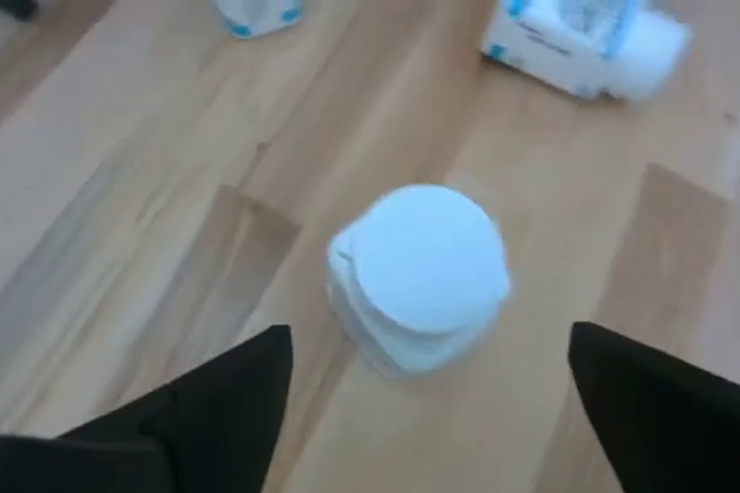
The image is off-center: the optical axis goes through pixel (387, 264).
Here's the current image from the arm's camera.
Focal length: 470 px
Q1. How far and in which direction is the white bottle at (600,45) from the gripper's fingertips? Give it as x, y, z in cm using camera axes x right, y down, z forward.
A1. (8.4, -11.6, 9.5)

